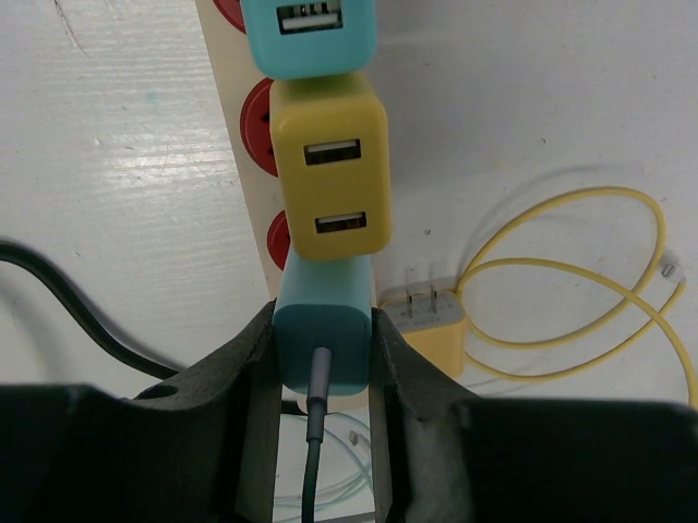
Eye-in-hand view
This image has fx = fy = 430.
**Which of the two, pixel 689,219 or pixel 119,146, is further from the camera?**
pixel 689,219

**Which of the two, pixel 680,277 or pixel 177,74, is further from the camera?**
pixel 680,277

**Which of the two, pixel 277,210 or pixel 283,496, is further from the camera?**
pixel 283,496

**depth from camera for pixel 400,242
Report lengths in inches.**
8 inches

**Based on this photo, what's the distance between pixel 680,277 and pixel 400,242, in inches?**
7 inches

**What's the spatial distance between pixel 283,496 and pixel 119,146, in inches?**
11 inches

